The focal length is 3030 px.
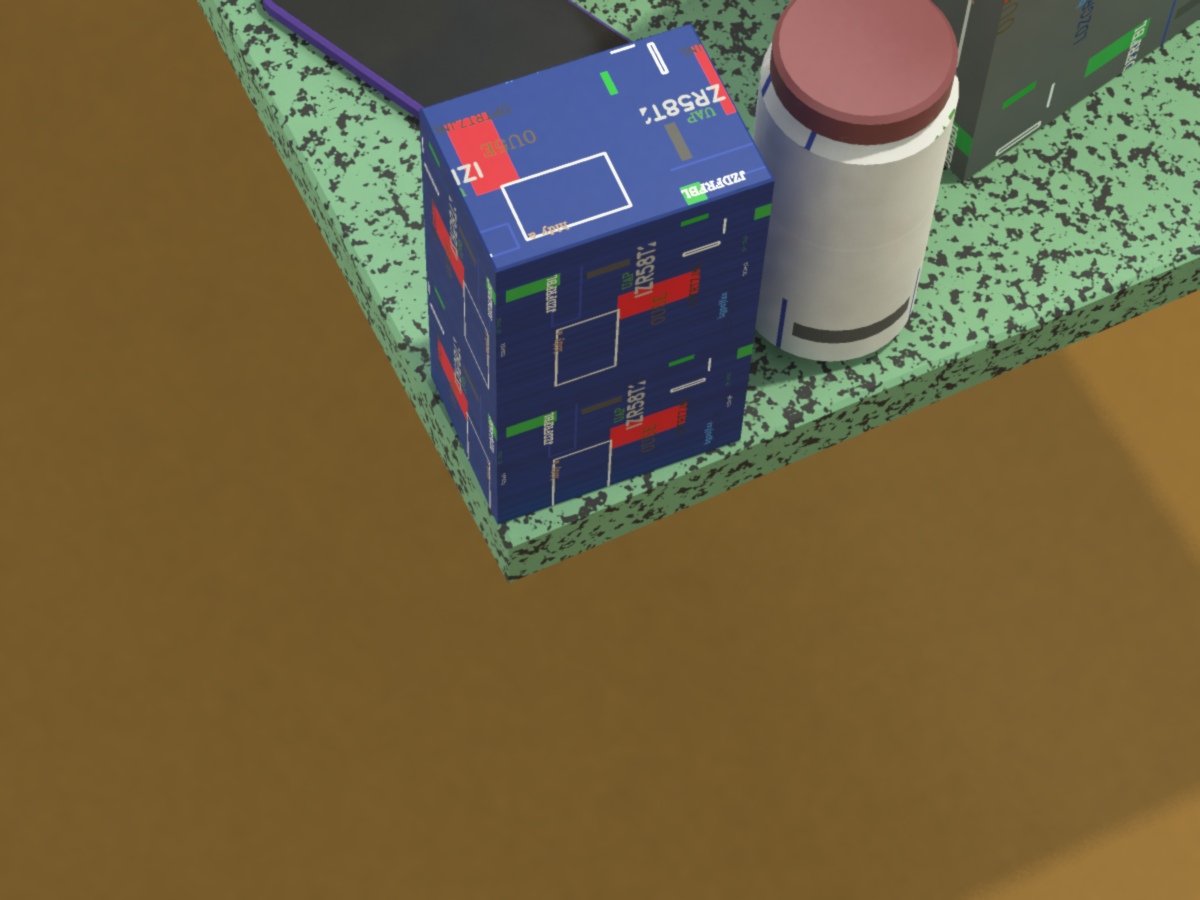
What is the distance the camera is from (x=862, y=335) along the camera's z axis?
105.5cm

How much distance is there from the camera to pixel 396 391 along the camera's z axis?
197.8 cm

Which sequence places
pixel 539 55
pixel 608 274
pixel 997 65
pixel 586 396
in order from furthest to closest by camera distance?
pixel 539 55 > pixel 997 65 > pixel 586 396 > pixel 608 274

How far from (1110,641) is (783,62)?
1010 millimetres

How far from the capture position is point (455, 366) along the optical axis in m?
1.014

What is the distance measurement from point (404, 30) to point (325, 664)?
809 millimetres

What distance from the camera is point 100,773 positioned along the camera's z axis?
1840 mm

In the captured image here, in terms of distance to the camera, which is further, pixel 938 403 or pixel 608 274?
pixel 938 403

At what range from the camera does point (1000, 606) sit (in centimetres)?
191.2

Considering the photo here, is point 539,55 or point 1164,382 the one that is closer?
point 539,55

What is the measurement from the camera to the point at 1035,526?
1941mm

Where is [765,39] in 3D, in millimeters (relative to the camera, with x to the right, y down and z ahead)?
(63, -155, 1144)

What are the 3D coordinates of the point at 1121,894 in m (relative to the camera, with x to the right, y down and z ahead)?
(0.313, 0.267, 1.818)

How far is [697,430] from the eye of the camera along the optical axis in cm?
103.7

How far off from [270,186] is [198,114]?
0.079m

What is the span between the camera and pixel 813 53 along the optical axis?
0.959m

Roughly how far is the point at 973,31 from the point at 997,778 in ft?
2.903
